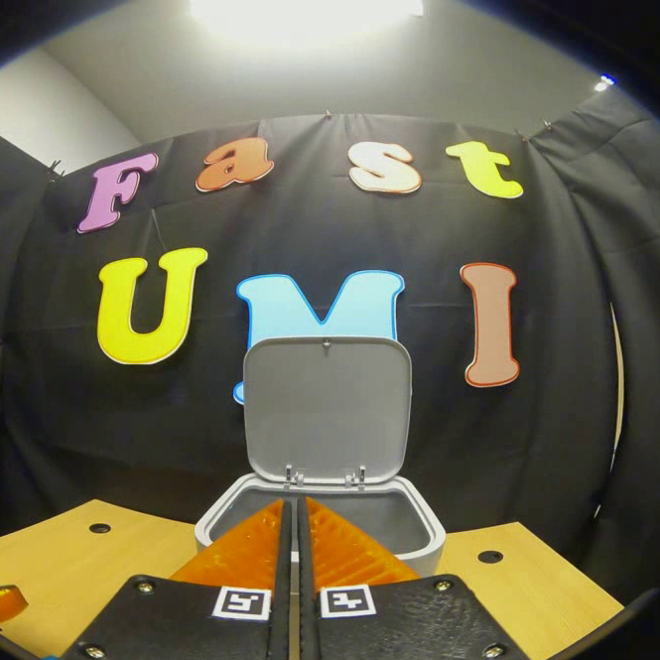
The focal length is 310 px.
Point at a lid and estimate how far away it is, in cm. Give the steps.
Position in the image: (327, 383)
Edge pixels: (245, 410), (409, 410)
Size in pixels = 409 − 245 = 164 px
Actual size ≈ 19.1 cm
Distance from the camera = focal length × actual size / size in pixels = 310 × 19.1 / 164 = 36.1 cm
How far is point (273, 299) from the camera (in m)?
0.603
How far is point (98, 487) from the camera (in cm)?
67.7
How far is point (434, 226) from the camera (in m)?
0.591
